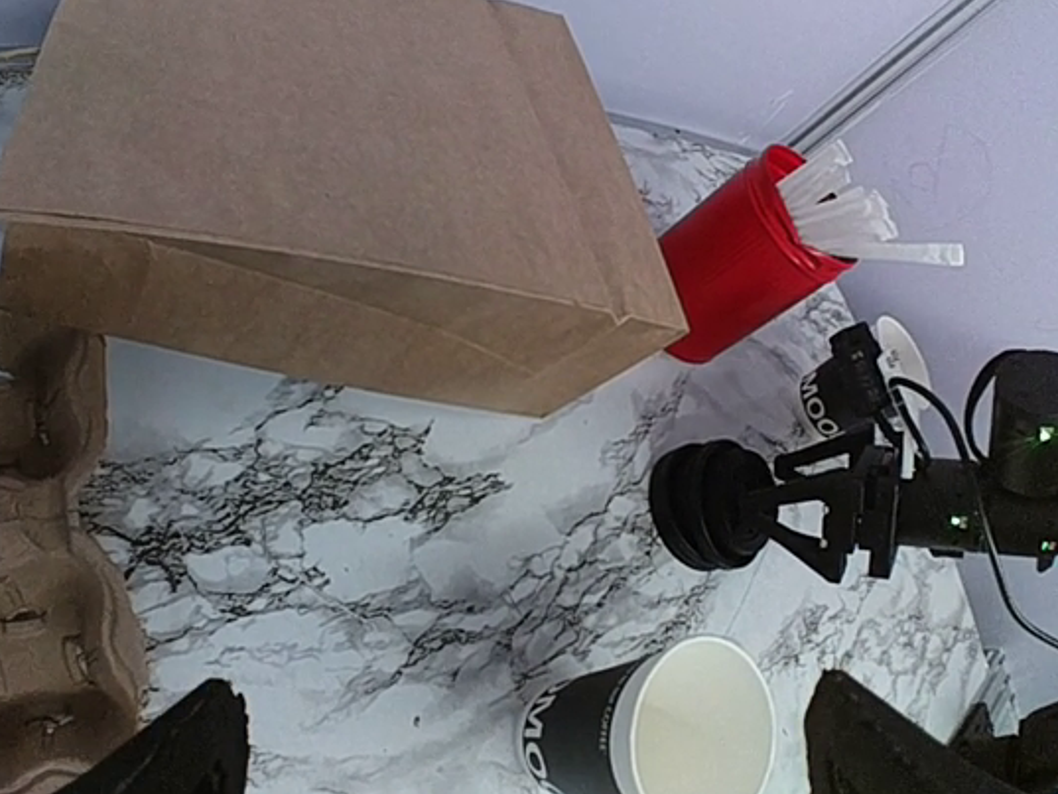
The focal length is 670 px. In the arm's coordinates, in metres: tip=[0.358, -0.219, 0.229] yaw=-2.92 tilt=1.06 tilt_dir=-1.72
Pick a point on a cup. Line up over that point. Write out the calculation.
Cup: pixel (688, 712)
Going straight down, the gripper lands at: (263, 707)
Error right in the image ≈ 0.176 m
Error up in the image ≈ 0.000 m
Image right, in the arm's axes = (cos(yaw), sin(yaw)) = (cos(-2.92), sin(-2.92)) = (-0.976, -0.220)
Image up, in the arm's axes = (-sin(yaw), cos(yaw)) = (0.220, -0.976)
Move = error right · image right + error up · image up = 0.176 · (-0.976, -0.220) + 0.000 · (0.220, -0.976) = (-0.172, -0.039) m
Goal = tip + move = (0.358, -0.219) + (-0.172, -0.039) = (0.186, -0.258) m
Distance to move = √((-0.172)² + (-0.039)²) = 0.176 m
Already lined up (within 0.02 m)? 0.176 ≥ 0.02, so no
